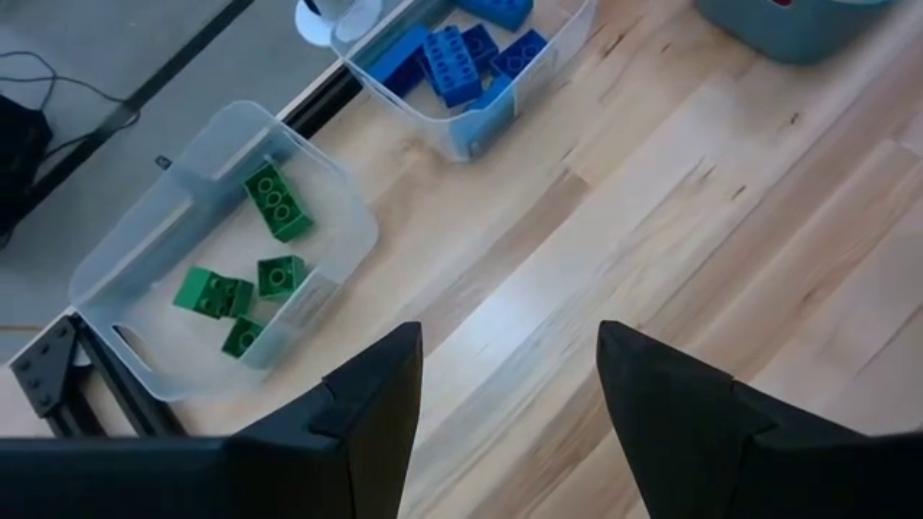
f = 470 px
[request] What distance along the pointing axis separates the jaws from the green brick at column 270, row 193? (Unit: inches) No need to be exact.
[reply] 12 inches
[request] How far does the arm still need to advance before the fingertips are even with the teal bin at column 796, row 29? (Unit: inches) No need to be exact.
[reply] 11 inches
[request] Test item: indicate whether the green brick at column 270, row 193 is located left or right of the gripper.
[reply] Left
[request] Relative to my gripper, is the teal bin on the left or the right?
[reply] Right
